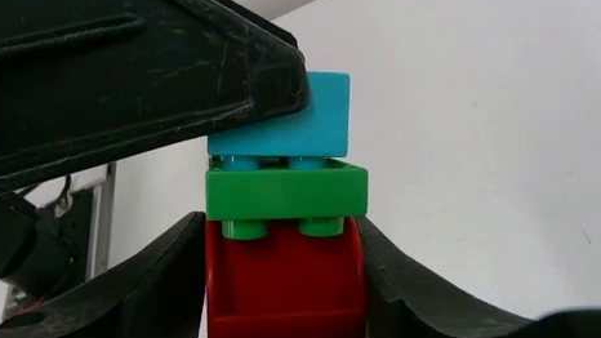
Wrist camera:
how far from the green brick at pixel (275, 192) are the gripper tips right now
Answer:
About 4.4 cm from the green brick at pixel (275, 192).
